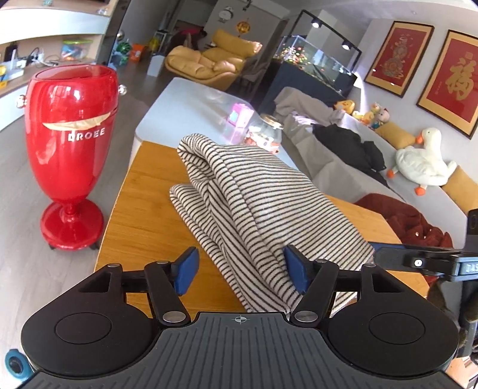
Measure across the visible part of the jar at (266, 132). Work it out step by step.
Physical size ≈ 11.6 cm
Endpoints: (248, 126), (281, 137)
Size in pixels = sqrt((281 - 248)^2 + (137 - 126)^2) = 35 px
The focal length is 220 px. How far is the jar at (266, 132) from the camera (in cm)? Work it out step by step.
Depth = focal length * physical size / size in pixels = 220 * 11.6 / 35 = 72.9 cm
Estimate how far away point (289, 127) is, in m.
1.91
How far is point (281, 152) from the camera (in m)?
0.94
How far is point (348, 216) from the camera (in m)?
0.41
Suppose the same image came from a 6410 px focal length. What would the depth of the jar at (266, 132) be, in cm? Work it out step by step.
Depth = focal length * physical size / size in pixels = 6410 * 11.6 / 35 = 2124.5 cm
